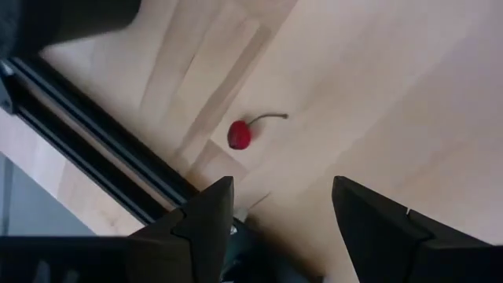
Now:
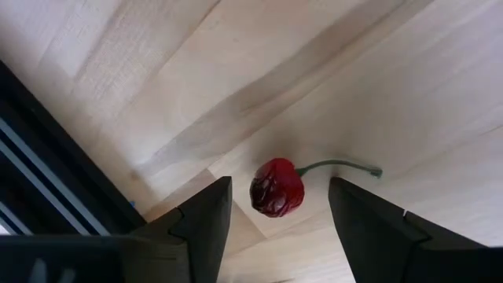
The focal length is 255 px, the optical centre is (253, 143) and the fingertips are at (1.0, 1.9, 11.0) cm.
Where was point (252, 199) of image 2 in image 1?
[228, 143]
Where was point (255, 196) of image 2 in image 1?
[229, 141]
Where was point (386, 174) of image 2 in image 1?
[289, 115]
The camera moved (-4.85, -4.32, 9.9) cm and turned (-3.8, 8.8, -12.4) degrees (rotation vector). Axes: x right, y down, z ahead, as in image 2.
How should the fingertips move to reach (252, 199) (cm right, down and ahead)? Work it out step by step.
In image 1: (228, 143)
Lens distortion: small
Corrected for the turn = (228, 143) rotated by (3.8, -8.8, 12.4) degrees = (190, 116)
Disparity in y = 116 - 199 = -83 px
Pixels from centre = 116 - 143 = -27 px
Depth = (focal length * move down - pixels from centre * move ahead) / disparity = (255 * (-4.32) - (-27) * 9.9) / (-83) = (-1101.6 - (-267.3)) / (-83) = -834.3 / (-83) = 10.1 cm
Right of the camera = (x - centre x) * depth / focal length = (252 - 253) * 10.1 / 255 = 0.0 cm
Down from the camera = (y - centre y) * depth / focal length = (199 - 143) * 10.1 / 255 = 2.2 cm
Offset = (right, down, depth) - fingertips = (0.0, 2.2, 10.1) - (1.0, 1.9, 11.0) = (-1.0, 0.3, -0.9) cm
Is that point where the fingertips would close? yes
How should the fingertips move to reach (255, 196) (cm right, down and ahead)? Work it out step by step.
In image 1: (229, 141)
Lens distortion: small
Corrected for the turn = (229, 141) rotated by (3.8, -8.8, 12.4) degrees = (192, 114)
Disparity in y = 114 - 196 = -82 px
Pixels from centre = 114 - 143 = -29 px
Depth = (focal length * move down - pixels from centre * move ahead) / disparity = (255 * (-4.32) - (-29) * 9.9) / (-82) = (-1101.6 - (-287.1)) / (-82) = -814.5 / (-82) = 9.9 cm
Right of the camera = (x - centre x) * depth / focal length = (255 - 253) * 9.9 / 255 = 0.1 cm
Down from the camera = (y - centre y) * depth / focal length = (196 - 143) * 9.9 / 255 = 2.1 cm
Offset = (right, down, depth) - fingertips = (0.1, 2.1, 9.9) - (1.0, 1.9, 11.0) = (-0.9, 0.2, -1.1) cm
Is that point where the fingertips would close? yes
